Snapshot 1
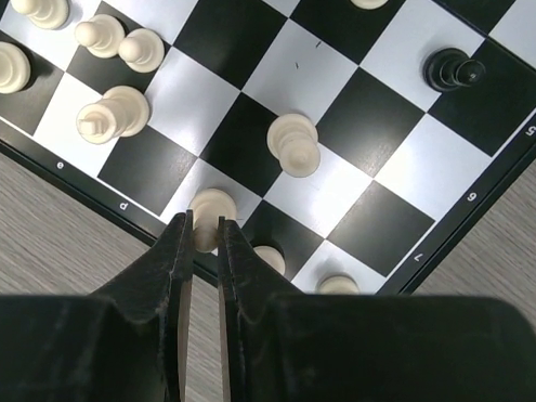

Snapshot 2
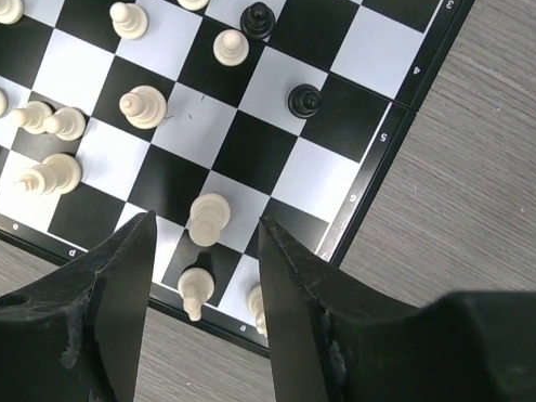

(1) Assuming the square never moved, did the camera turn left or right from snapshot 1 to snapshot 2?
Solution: Right.
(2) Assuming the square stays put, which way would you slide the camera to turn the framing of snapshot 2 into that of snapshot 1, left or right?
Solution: Left.
